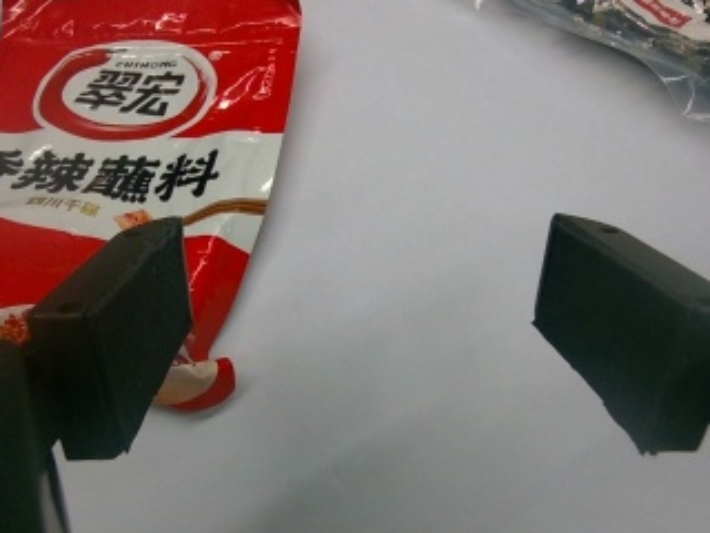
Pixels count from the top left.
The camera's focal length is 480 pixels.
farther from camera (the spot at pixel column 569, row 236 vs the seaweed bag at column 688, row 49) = seaweed bag at column 688, row 49
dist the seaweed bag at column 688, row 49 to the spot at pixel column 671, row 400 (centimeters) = 22.1
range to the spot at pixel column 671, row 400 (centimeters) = 7.6
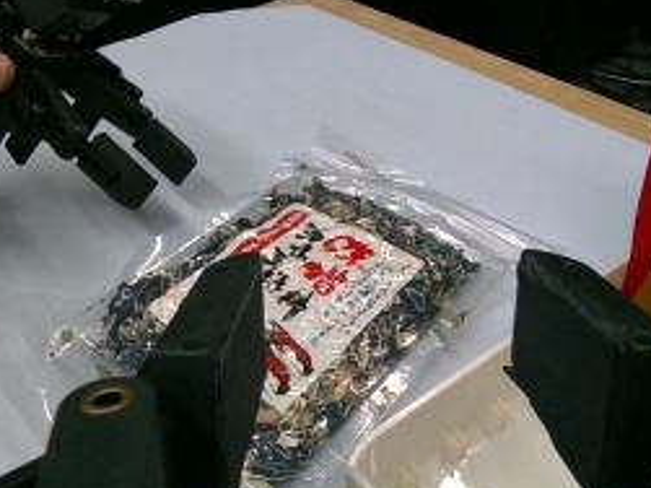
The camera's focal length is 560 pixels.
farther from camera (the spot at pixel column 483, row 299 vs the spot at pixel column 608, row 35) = spot at pixel column 608, row 35
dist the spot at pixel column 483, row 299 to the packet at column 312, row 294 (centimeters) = 9.3
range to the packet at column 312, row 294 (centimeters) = 30.4
